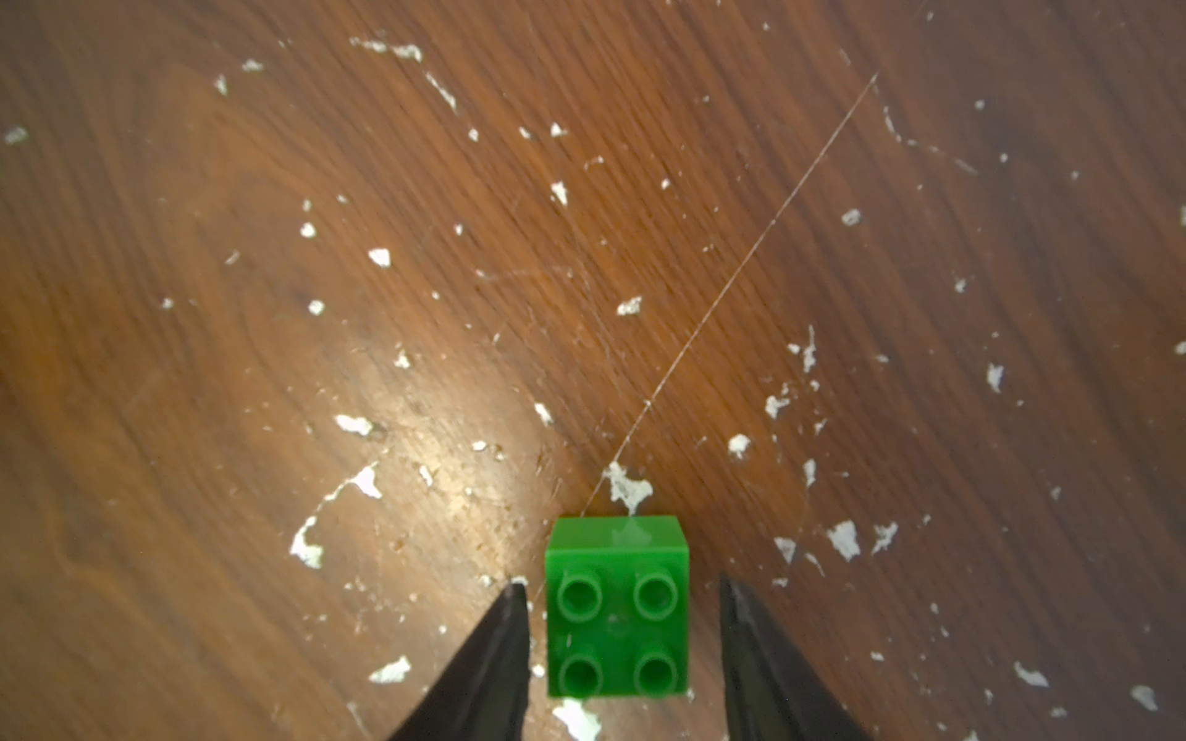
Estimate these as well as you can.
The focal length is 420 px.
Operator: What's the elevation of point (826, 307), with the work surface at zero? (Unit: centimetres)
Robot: 0.0 cm
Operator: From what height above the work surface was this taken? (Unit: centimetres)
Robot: 10.8 cm
